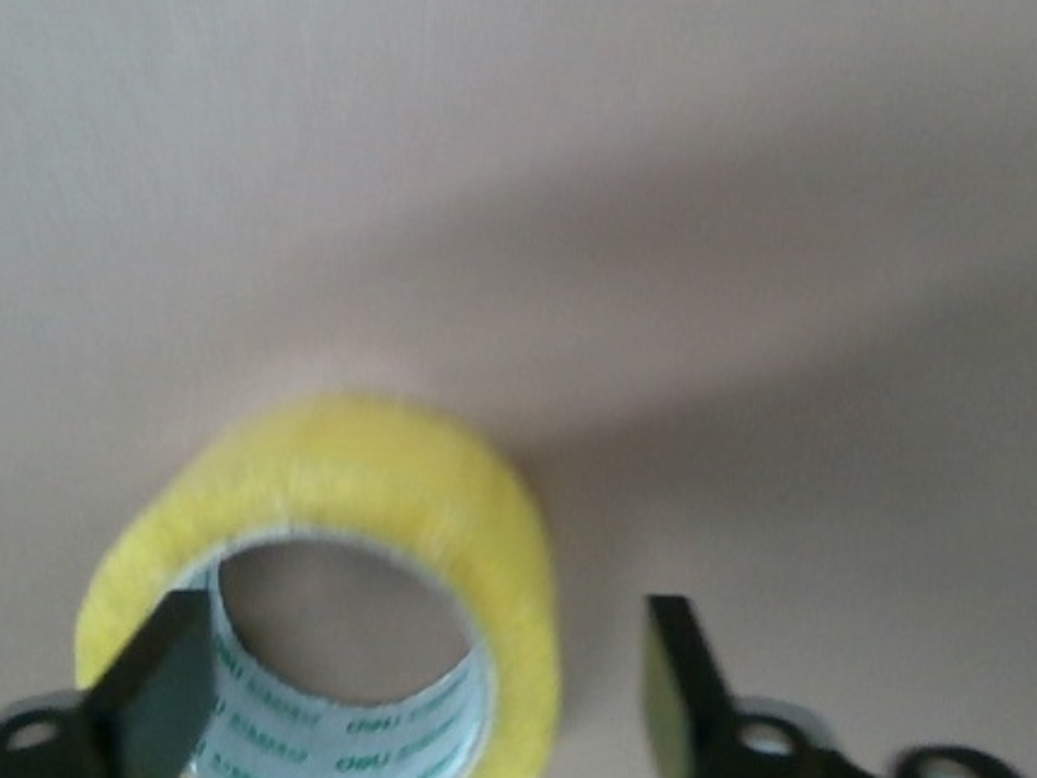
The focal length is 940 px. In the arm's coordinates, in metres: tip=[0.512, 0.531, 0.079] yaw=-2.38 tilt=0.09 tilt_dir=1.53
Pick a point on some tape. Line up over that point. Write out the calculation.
Tape: at (417, 483)
Going straight down, the gripper lands at: (446, 583)
Offset right in the image ≈ -0.007 m
Offset up in the image ≈ 0.018 m
Image right, in the arm's axes = (cos(yaw), sin(yaw)) = (cos(-2.38), sin(-2.38)) = (-0.724, -0.690)
Image up, in the arm's axes = (-sin(yaw), cos(yaw)) = (0.690, -0.724)
Move = offset right × image right + offset up × image up = -0.007 × (-0.724, -0.690) + 0.018 × (0.690, -0.724) = (0.017, -0.008) m
Goal = tip + move = (0.512, 0.531) + (0.017, -0.008) = (0.529, 0.523) m
Length of the move = √(0.017² + (-0.008)²) = 0.019 m
Lined up already (within 0.02 m)? 0.019 < 0.02, so yes
